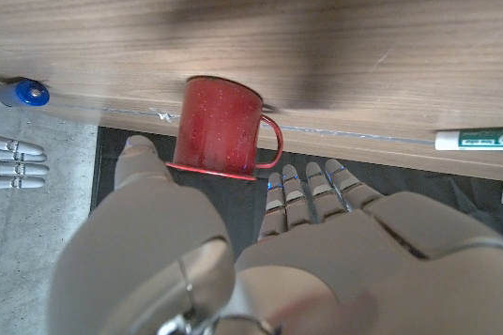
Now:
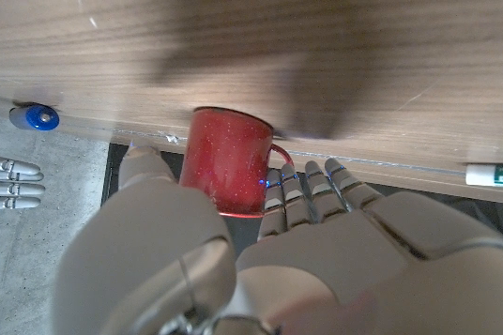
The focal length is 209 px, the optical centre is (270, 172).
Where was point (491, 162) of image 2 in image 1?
[456, 128]
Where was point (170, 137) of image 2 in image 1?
[162, 114]
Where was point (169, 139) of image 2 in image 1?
[161, 117]
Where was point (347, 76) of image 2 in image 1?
[323, 38]
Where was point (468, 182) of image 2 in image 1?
[437, 148]
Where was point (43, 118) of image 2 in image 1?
[34, 93]
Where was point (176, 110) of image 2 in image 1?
[170, 81]
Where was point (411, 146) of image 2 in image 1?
[387, 114]
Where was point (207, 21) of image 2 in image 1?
out of view
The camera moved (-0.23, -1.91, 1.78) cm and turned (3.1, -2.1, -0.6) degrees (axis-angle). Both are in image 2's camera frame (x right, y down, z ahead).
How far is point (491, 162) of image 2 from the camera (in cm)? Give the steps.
Match in image 1: (456, 128)
Lens distortion: small
Without the rotation = (456, 128) rotated by (-3.1, 2.1, 0.6) degrees = (469, 140)
Parallax in x = 469 − 491 = -22 px
Pixels from centre = 469 − 270 = 199 px
Depth = (focal length × move right − pixels from centre × move ahead) ÷ parallax = (209 × (-0.23) − 199 × 1.78) ÷ (-22) = (-48.07 − 354.22) ÷ (-22) = -402.29 ÷ (-22) = 18.3 cm
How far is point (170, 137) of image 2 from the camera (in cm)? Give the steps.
Match in image 1: (162, 114)
Lens distortion: small, but non-square pixels can throw off triangulation
Depth ≈ 35.8 cm
